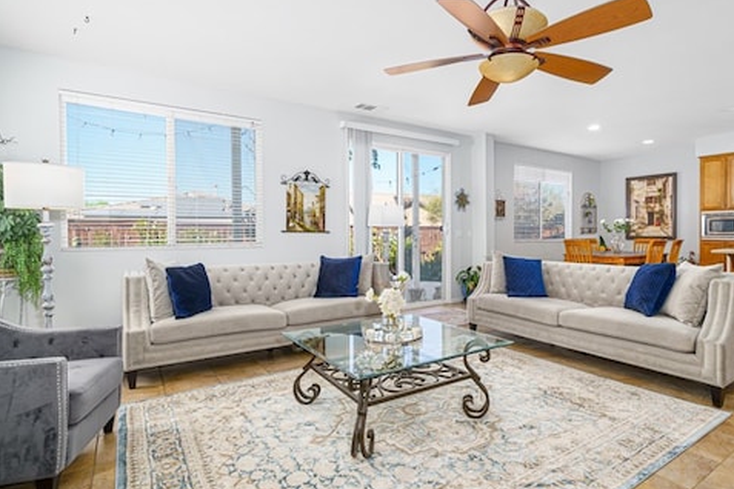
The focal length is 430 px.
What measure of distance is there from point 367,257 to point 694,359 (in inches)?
124

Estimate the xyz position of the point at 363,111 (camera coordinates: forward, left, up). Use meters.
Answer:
(5.62, 0.01, 1.74)

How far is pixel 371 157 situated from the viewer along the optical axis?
5.92 metres

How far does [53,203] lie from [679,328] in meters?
4.46

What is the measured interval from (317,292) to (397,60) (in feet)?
7.97

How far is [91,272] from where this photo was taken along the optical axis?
4.41m

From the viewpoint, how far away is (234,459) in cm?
229

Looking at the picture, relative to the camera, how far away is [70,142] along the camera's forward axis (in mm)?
4335

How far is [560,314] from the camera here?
3.62 metres

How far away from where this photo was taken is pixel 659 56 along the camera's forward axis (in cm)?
353

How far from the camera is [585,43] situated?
3339 mm

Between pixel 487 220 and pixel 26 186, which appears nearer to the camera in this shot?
pixel 26 186

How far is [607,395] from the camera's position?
2812mm

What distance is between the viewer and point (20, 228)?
3640 mm

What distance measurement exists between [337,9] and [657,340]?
10.7ft

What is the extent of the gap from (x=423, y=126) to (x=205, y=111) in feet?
9.71

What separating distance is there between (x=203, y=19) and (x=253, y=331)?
247 cm

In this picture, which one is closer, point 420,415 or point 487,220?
point 420,415

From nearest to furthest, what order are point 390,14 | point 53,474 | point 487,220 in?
1. point 53,474
2. point 390,14
3. point 487,220

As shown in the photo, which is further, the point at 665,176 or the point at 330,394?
the point at 665,176

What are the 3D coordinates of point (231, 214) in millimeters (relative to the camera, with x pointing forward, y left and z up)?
(5091, 1500, 349)

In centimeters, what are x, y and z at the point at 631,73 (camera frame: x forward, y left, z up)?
(394, -261, 169)

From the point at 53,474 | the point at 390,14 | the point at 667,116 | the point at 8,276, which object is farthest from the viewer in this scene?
the point at 667,116
